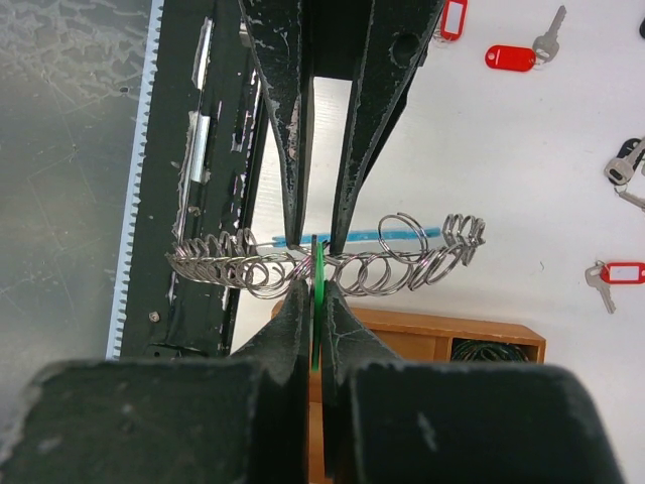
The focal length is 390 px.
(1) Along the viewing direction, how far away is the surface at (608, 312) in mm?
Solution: 403 millimetres
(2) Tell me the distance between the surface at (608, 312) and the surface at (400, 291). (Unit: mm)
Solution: 215 millimetres
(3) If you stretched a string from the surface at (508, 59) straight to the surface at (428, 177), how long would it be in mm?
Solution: 138 millimetres
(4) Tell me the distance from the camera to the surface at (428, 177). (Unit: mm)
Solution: 404 millimetres
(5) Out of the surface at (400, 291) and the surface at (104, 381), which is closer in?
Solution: The surface at (104, 381)
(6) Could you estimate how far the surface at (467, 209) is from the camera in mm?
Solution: 404 millimetres
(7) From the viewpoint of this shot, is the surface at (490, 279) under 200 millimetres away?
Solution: Nope
